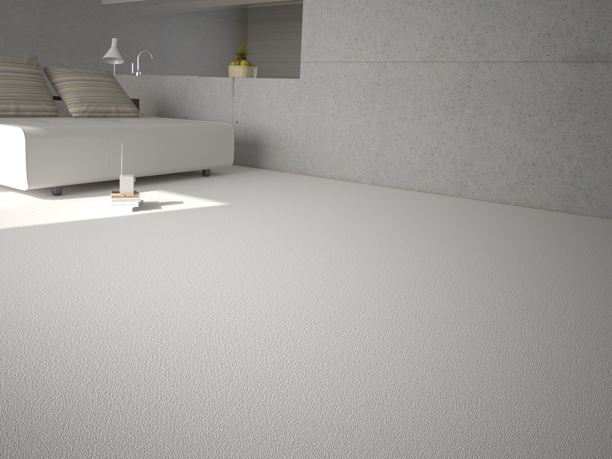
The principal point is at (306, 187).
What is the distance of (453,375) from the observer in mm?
1608

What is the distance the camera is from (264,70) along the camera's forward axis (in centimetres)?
1101

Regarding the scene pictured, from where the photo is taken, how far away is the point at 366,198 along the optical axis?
14.7ft

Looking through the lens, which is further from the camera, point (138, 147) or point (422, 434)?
point (138, 147)

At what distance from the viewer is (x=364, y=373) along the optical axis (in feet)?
5.22

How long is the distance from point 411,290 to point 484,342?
51 centimetres

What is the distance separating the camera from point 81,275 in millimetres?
2319

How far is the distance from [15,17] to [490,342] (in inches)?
304

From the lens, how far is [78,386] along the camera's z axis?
1.45 meters

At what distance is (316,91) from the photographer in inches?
216

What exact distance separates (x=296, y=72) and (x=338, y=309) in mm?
8924

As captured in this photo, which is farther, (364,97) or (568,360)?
(364,97)

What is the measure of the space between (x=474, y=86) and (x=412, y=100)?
0.58m

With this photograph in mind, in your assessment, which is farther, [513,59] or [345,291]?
[513,59]

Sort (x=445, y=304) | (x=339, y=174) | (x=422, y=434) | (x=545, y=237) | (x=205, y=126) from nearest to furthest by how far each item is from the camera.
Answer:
(x=422, y=434), (x=445, y=304), (x=545, y=237), (x=205, y=126), (x=339, y=174)

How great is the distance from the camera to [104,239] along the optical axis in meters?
2.88

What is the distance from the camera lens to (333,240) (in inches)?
121

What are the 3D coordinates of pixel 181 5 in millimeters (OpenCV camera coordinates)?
(-1657, -2422, 7025)

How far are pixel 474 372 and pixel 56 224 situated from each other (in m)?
2.55

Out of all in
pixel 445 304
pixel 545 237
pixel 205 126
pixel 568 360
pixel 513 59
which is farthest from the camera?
pixel 205 126

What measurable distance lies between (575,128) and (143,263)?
342 cm

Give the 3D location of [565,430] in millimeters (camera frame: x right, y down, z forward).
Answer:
(667, 624, 1357)

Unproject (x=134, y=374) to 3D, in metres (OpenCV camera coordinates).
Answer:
(-0.50, 0.54, 1.53)
